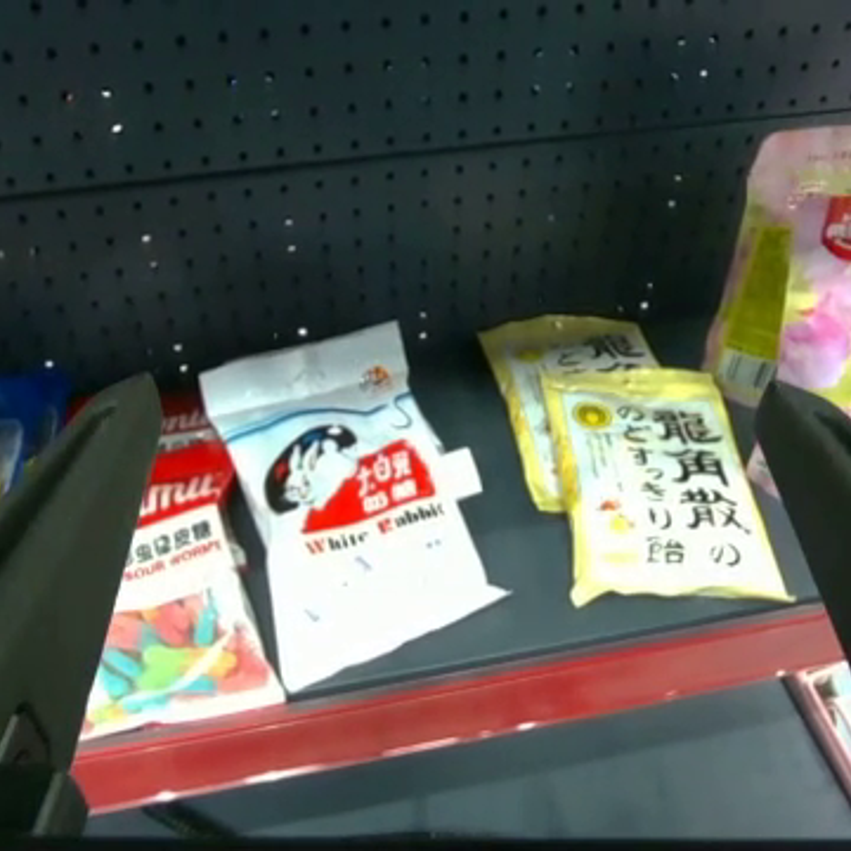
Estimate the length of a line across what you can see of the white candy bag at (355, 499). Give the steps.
Physical span ≈ 14.4 cm
Edge pixels: (259, 527), (470, 467)
Span in pixels = √((470 - 259)² + (527 - 467)²) = 219 px
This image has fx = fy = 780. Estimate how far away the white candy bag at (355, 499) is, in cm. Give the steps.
Distance = focal length × physical span / span in pixels = 780 × 14.4 / 219 = 51.3 cm
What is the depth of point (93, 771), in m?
0.420
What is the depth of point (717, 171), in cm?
59.5
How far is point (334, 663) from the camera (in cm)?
44.6
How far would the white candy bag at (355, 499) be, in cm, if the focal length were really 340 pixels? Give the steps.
Distance = focal length × physical span / span in pixels = 340 × 14.4 / 219 = 22.4 cm
